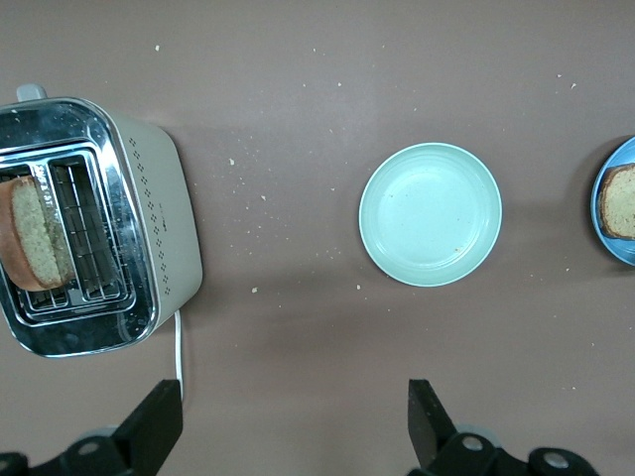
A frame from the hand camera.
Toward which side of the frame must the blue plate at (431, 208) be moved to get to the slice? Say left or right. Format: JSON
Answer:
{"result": "left"}
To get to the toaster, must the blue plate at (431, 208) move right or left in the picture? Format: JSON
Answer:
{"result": "left"}
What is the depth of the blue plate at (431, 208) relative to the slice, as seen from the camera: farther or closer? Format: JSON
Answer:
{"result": "farther"}
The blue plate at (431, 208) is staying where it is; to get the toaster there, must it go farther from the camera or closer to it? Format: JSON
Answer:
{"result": "farther"}
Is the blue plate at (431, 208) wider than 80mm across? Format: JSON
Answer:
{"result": true}
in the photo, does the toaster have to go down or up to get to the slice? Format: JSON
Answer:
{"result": "down"}
